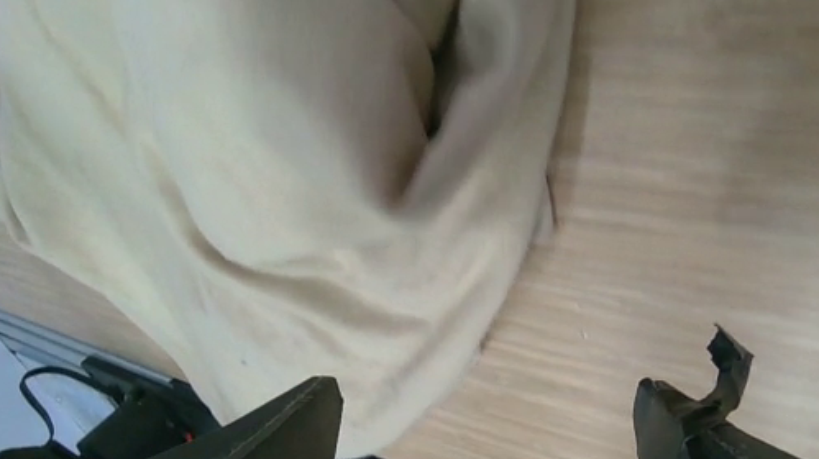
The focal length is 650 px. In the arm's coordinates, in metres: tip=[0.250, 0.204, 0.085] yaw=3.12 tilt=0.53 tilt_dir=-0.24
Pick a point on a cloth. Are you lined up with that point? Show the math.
Cloth: at (273, 131)
Spot straight below the gripper: (607, 230)
Error right in the picture ≈ -0.057 m
Error up in the picture ≈ 0.047 m
Picture right, in the arm's axes = (cos(yaw), sin(yaw)) = (cos(3.12), sin(3.12)) = (-1.000, 0.022)
Picture up, in the arm's axes = (-sin(yaw), cos(yaw)) = (-0.022, -1.000)
Move = error right * picture right + error up * picture up = -0.057 * (-1.000, 0.022) + 0.047 * (-0.022, -1.000) = (0.056, -0.048) m
New position = tip + move = (0.250, 0.204) + (0.056, -0.048) = (0.306, 0.156) m
Distance to move = sqrt(0.056^2 + (-0.048)^2) = 0.074 m
Lined up (within 0.02 m)? 0.074 >= 0.02, so no
